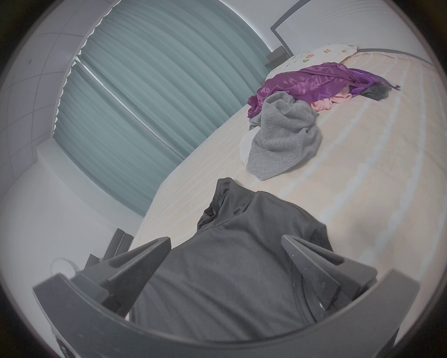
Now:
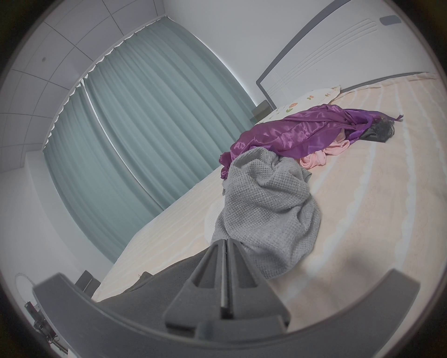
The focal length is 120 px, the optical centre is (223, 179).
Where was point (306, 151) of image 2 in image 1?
[316, 97]
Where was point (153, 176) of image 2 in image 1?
[171, 129]
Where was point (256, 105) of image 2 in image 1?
[271, 50]
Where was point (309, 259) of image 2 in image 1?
[313, 159]
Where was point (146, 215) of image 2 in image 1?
[169, 165]
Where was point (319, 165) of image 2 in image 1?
[326, 109]
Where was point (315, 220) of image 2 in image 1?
[317, 138]
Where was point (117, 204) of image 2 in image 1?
[139, 161]
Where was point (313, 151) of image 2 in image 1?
[321, 98]
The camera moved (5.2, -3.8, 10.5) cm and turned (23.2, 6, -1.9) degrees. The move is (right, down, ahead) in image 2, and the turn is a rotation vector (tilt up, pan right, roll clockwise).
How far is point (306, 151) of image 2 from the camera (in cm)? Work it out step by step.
In image 1: (316, 97)
Lens distortion: too large to triangulate
Depth by eye ≈ 22.9 cm
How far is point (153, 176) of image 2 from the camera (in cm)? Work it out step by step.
In image 1: (171, 129)
Lens distortion: too large to triangulate
Depth by eye ≈ 128.0 cm
